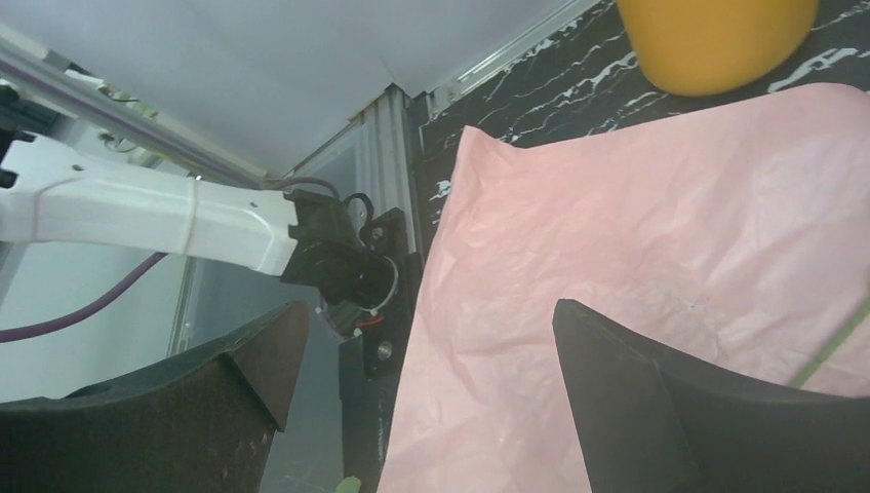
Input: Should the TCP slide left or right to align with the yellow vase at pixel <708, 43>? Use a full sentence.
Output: To reach the yellow vase at pixel <708, 43>, the hand has to go right.
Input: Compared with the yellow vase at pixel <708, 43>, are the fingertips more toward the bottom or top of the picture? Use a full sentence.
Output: The fingertips are closer to the bottom edge than the yellow vase at pixel <708, 43>.
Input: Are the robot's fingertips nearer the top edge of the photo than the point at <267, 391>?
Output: Yes.
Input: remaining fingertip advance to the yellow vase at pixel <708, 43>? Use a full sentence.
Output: The gripper's remaining advance to be level with the yellow vase at pixel <708, 43> is 22.5 cm.
